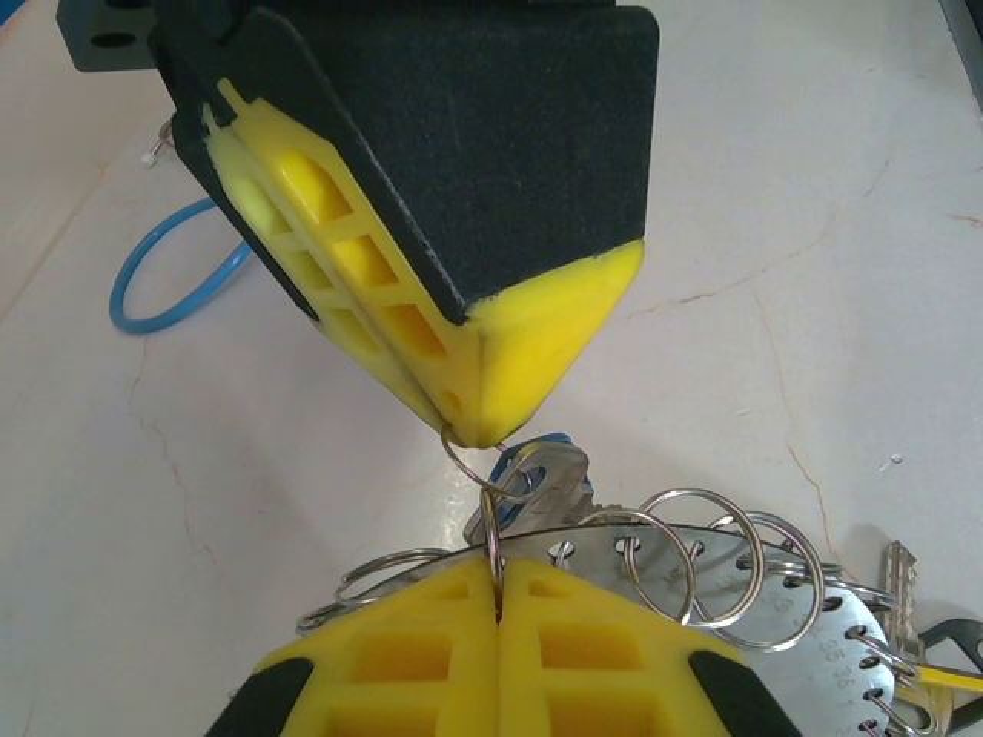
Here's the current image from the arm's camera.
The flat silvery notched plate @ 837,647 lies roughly 8.6 cm from the fingertips.
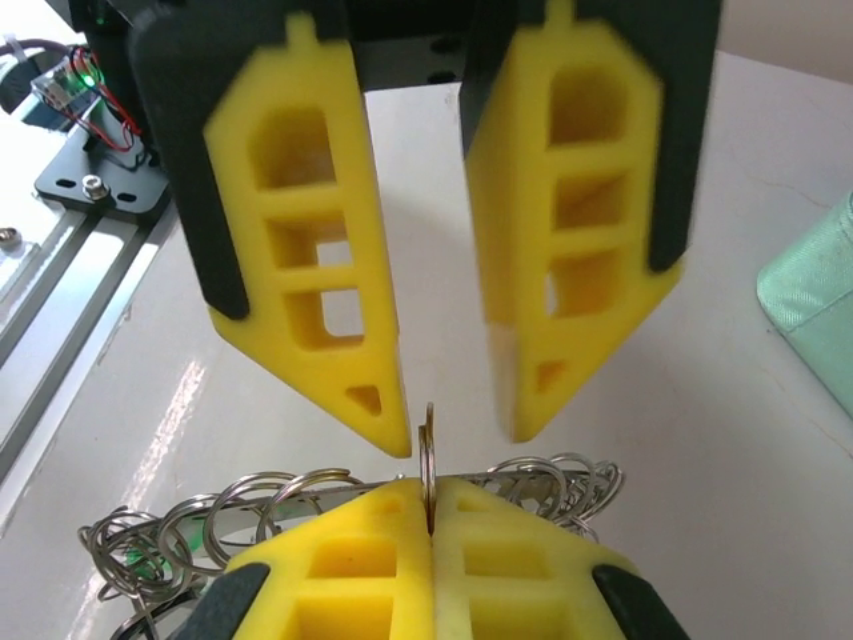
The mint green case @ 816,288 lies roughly 31.2 cm from the fingertips.
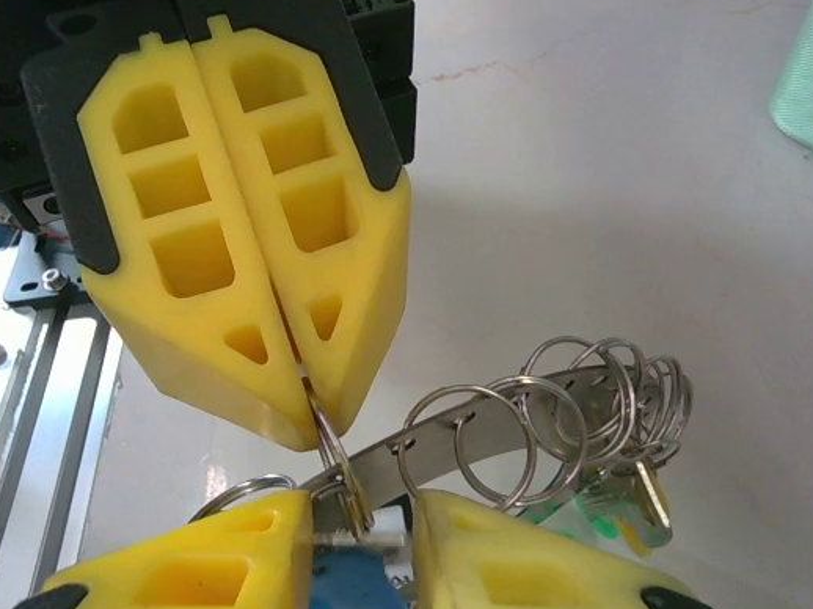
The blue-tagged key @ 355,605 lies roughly 2.5 cm from the fingertips.
